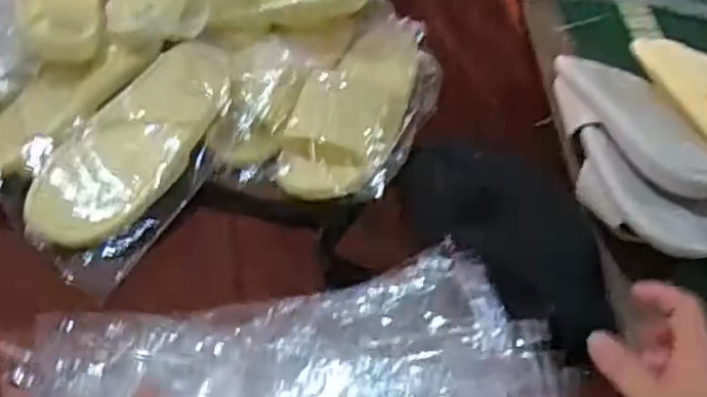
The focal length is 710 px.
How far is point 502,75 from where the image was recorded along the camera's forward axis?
0.81 m

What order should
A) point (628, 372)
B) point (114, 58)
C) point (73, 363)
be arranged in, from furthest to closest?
point (114, 58), point (73, 363), point (628, 372)

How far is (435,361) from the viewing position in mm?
587

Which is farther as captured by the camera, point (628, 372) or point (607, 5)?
point (607, 5)

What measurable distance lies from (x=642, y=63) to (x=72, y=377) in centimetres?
62.9

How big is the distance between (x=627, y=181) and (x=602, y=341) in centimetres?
19.9

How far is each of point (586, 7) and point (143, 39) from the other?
1.977 feet

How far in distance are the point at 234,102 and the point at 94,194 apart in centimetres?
17.0

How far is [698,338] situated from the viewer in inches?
17.97

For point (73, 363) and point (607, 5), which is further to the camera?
point (607, 5)

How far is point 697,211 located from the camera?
624 mm

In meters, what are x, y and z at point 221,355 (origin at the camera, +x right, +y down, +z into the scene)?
(-0.110, 0.132, 0.590)

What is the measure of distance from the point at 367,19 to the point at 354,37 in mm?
27

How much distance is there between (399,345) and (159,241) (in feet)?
0.83

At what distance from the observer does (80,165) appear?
68.7 centimetres

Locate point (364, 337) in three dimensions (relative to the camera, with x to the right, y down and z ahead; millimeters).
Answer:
(9, 119, 606)

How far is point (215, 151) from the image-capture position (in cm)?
72.7

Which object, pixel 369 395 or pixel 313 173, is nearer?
pixel 369 395

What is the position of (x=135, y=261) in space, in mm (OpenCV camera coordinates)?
(-206, 60, 668)

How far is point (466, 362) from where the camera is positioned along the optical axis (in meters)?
0.58

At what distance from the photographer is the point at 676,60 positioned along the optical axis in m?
0.72

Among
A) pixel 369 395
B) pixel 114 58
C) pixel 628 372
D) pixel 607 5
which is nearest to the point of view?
pixel 628 372

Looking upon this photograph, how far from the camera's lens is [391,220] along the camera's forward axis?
0.72m
